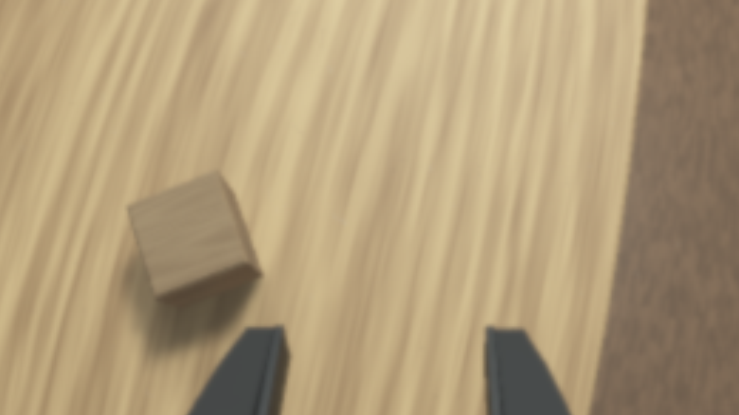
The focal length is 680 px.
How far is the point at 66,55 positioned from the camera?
0.296 metres

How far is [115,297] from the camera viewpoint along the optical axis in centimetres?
27.0

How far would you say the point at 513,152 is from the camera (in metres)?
0.284

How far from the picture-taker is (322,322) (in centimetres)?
26.8
